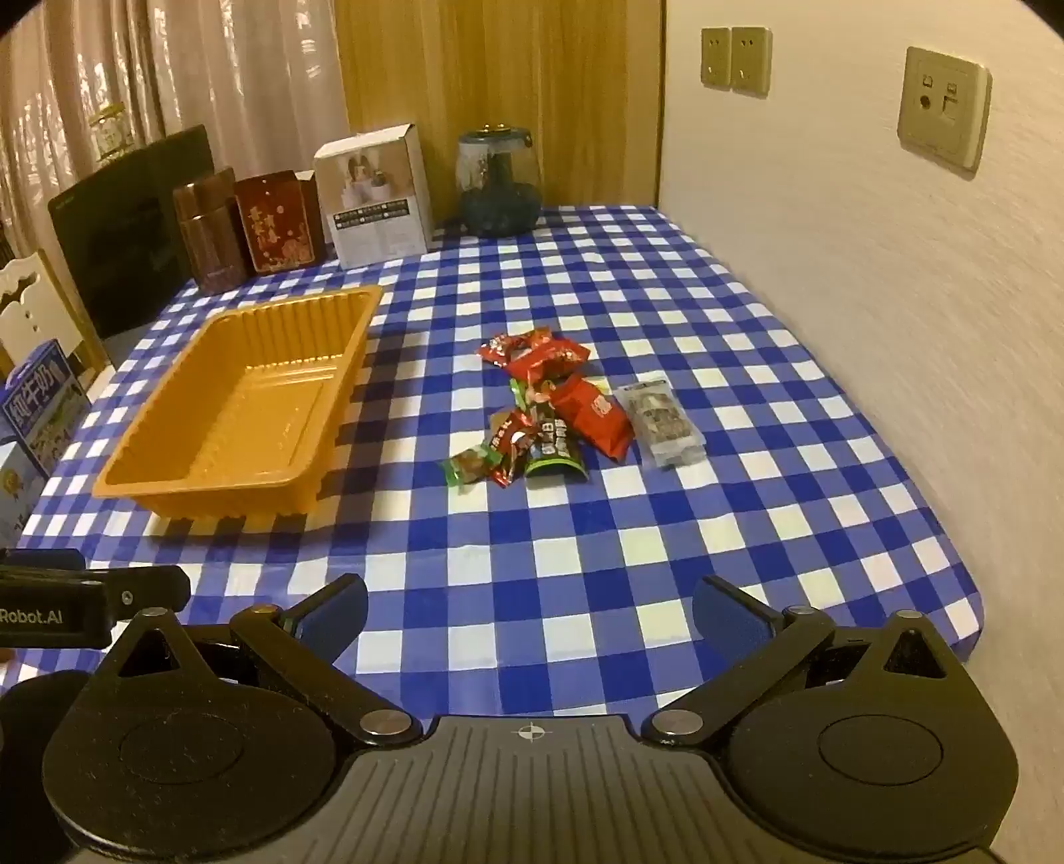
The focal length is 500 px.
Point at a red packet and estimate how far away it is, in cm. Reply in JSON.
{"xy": [578, 400], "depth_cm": 36.2}
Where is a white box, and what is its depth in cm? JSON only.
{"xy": [371, 178], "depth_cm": 57.8}
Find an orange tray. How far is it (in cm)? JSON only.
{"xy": [234, 433], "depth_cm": 41.9}
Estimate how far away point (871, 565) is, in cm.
28.3
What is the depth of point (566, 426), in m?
0.373
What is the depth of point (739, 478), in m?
0.349
